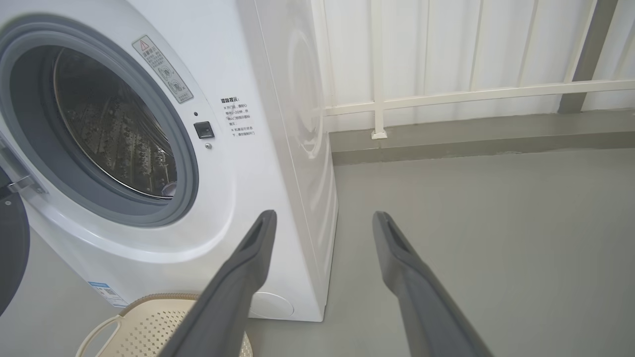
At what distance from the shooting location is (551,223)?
24.11 inches

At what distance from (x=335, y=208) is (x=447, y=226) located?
1.065 ft

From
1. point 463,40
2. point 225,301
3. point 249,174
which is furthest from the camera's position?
point 463,40

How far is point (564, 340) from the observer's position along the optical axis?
0.392 meters

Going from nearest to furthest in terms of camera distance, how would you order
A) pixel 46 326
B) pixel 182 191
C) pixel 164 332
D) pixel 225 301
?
1. pixel 225 301
2. pixel 182 191
3. pixel 164 332
4. pixel 46 326

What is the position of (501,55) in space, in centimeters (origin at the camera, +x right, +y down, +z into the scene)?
(71.8, -46.1, 88.6)

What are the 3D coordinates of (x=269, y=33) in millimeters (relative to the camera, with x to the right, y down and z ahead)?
(-52, -171, 287)

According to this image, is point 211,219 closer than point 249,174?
No

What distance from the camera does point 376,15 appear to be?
0.824 metres

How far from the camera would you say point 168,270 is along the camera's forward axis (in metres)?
0.473

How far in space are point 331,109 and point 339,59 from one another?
198 millimetres

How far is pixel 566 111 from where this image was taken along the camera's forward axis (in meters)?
0.992

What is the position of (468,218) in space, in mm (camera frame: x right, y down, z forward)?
(452, 120, 692)

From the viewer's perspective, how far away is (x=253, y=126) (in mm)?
284

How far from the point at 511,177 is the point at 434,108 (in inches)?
16.61

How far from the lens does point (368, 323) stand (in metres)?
0.494

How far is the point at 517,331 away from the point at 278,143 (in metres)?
0.549

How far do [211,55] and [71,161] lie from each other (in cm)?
40.6

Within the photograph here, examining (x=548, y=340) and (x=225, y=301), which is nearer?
(x=225, y=301)

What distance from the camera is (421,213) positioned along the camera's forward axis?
2.451ft

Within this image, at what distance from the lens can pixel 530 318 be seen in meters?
0.437

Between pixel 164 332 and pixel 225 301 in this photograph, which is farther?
pixel 164 332

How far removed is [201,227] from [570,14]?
4.412 ft
